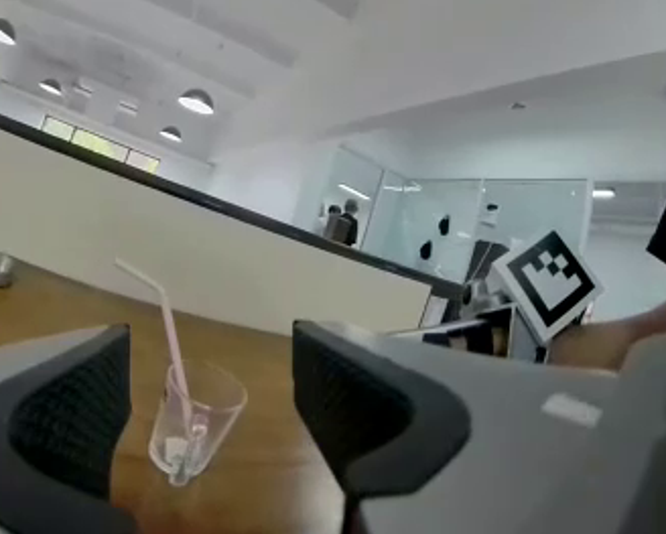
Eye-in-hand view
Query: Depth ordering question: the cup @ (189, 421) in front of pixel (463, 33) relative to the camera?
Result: yes
